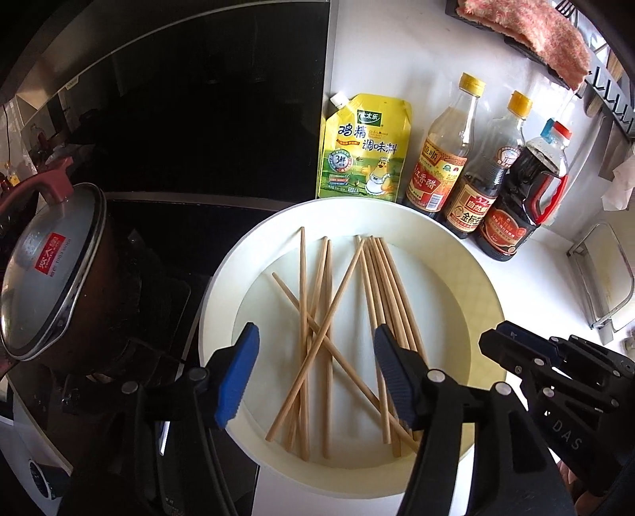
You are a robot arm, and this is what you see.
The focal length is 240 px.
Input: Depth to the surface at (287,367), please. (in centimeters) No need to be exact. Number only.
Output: 21
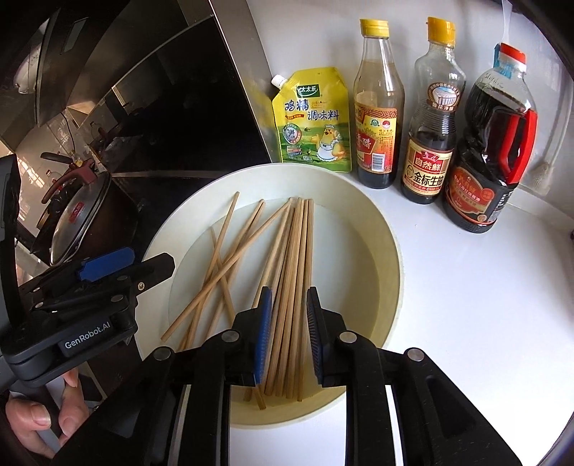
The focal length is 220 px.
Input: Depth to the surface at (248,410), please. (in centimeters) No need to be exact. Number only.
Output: 16
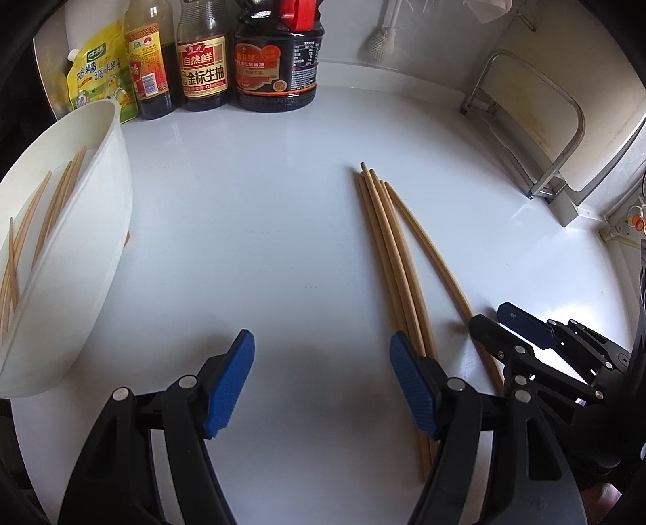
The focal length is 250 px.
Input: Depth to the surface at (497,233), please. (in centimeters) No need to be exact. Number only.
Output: 21
